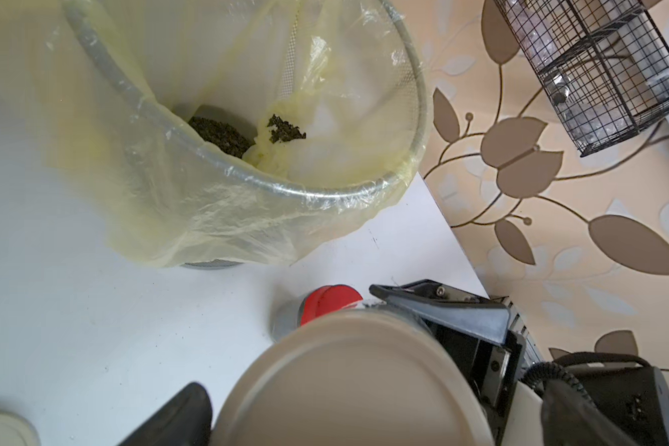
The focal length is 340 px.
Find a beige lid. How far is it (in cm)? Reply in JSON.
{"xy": [352, 424], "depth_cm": 8.4}
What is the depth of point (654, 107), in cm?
45.6
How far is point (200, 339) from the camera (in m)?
0.38
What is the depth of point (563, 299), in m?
0.69
